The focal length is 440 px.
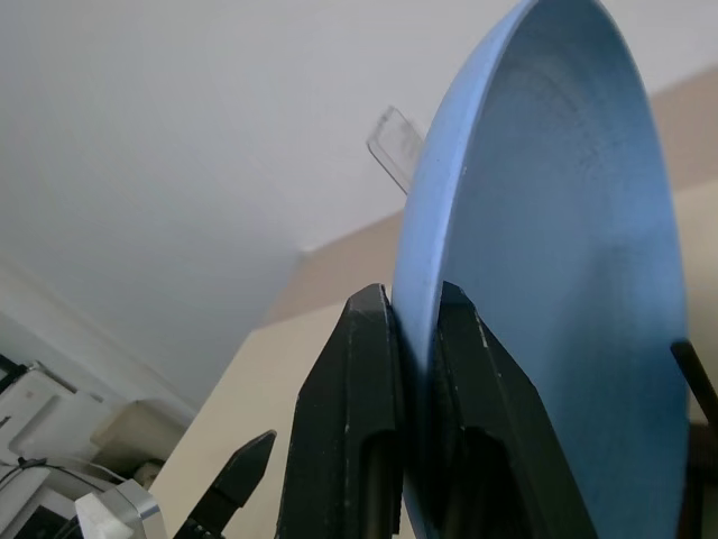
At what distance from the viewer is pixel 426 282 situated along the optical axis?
0.070m

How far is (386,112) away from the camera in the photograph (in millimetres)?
599

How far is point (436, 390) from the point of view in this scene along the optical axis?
2.60 inches

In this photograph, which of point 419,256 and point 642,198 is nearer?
point 419,256

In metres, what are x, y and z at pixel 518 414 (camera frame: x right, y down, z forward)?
(0.023, 0.020, 0.061)

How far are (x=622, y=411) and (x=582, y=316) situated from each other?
4.2 centimetres

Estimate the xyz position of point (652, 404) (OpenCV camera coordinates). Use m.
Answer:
(0.127, 0.057, 0.185)

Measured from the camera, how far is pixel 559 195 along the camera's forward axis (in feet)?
0.554

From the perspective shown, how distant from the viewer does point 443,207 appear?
7.1 cm

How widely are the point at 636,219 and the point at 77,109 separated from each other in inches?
35.94

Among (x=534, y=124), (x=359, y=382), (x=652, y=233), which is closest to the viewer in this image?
(x=359, y=382)

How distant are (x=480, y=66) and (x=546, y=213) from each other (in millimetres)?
96

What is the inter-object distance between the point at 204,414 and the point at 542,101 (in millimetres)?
635

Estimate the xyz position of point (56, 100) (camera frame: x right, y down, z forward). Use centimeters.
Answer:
(-54.3, -31.1, 80.4)

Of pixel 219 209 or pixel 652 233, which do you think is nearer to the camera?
pixel 652 233

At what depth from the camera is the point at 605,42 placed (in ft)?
0.482

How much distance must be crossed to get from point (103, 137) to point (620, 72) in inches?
34.99

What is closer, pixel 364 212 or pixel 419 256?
pixel 419 256

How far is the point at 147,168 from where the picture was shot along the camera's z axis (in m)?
0.841

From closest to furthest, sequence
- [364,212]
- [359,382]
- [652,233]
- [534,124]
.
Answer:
1. [359,382]
2. [534,124]
3. [652,233]
4. [364,212]

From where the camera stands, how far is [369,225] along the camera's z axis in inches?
29.43

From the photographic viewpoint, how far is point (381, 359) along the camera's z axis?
0.067 meters

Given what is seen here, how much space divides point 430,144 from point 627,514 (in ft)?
0.514
